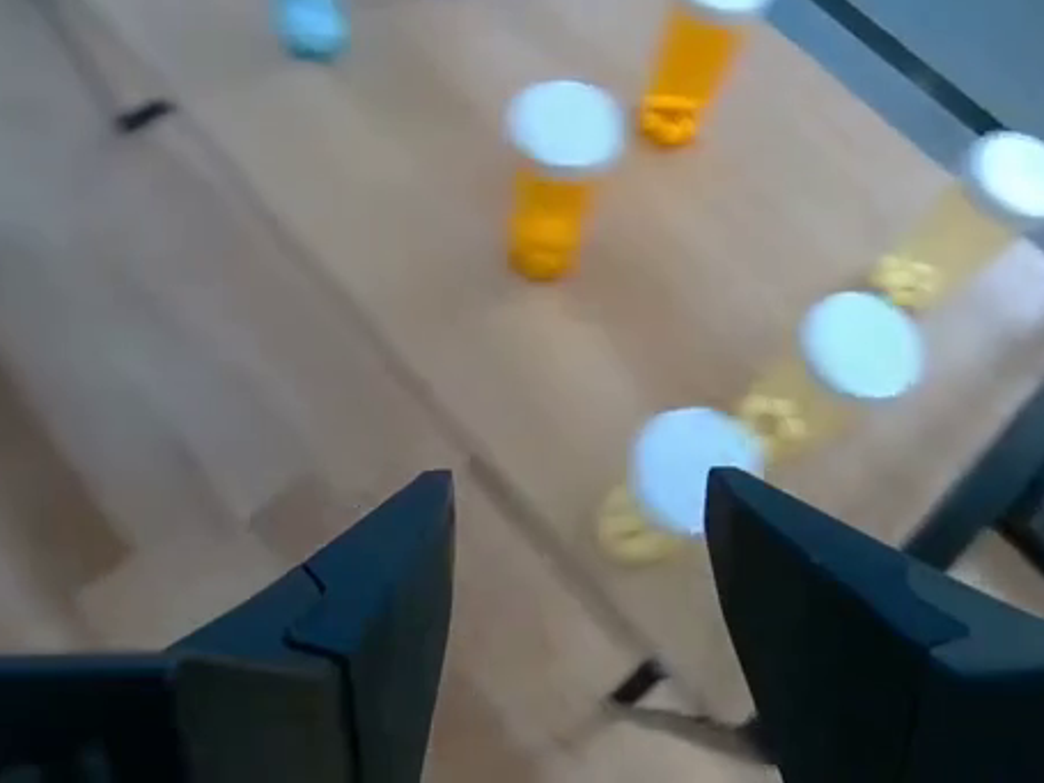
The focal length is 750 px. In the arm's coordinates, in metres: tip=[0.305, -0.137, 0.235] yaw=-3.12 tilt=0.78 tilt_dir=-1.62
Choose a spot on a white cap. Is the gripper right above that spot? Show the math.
White cap: pixel (861, 336)
Spot straight below the gripper: (511, 634)
Offset right in the image ≈ 0.069 m
Offset up in the image ≈ 0.047 m
Image right, in the arm's axes = (cos(yaw), sin(yaw)) = (cos(-3.12), sin(-3.12)) = (-1.000, -0.022)
Image up, in the arm's axes = (-sin(yaw), cos(yaw)) = (0.022, -1.000)
Move = offset right × image right + offset up × image up = 0.069 × (-1.000, -0.022) + 0.047 × (0.022, -1.000) = (-0.068, -0.049) m
New position = tip + move = (0.305, -0.137) + (-0.068, -0.049) = (0.237, -0.186) m
Distance to move = √((-0.068)² + (-0.049)²) = 0.084 m
Lined up (within 0.02 m)? 0.084 ≥ 0.02, so no
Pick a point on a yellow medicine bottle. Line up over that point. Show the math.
Yellow medicine bottle: pixel (687, 67)
Spot straight below the gripper: (511, 634)
Offset right in the image ≈ 0.044 m
Offset up in the image ≈ 0.148 m
Image right, in the arm's axes = (cos(yaw), sin(yaw)) = (cos(-3.12), sin(-3.12)) = (-1.000, -0.022)
Image up, in the arm's axes = (-sin(yaw), cos(yaw)) = (0.022, -1.000)
Move = offset right × image right + offset up × image up = 0.044 × (-1.000, -0.022) + 0.148 × (0.022, -1.000) = (-0.041, -0.149) m
New position = tip + move = (0.305, -0.137) + (-0.041, -0.149) = (0.264, -0.286) m
Distance to move = √((-0.041)² + (-0.149)²) = 0.155 m
Lined up before the move (within 0.02 m)? 0.155 ≥ 0.02, so no
